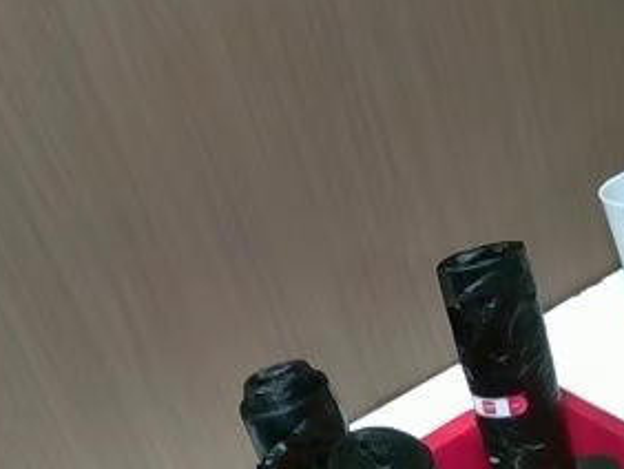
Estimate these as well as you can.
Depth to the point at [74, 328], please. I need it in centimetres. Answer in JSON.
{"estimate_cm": 54.9}
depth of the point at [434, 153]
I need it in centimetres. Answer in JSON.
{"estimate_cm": 62.4}
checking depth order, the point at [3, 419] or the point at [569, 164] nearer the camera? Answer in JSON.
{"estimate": "point at [3, 419]"}
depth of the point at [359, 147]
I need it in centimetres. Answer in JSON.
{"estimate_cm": 60.1}
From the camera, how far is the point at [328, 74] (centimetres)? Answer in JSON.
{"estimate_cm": 58.1}
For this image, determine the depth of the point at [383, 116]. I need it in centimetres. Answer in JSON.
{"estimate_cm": 60.2}
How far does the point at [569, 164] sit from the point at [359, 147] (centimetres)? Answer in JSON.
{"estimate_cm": 18.5}
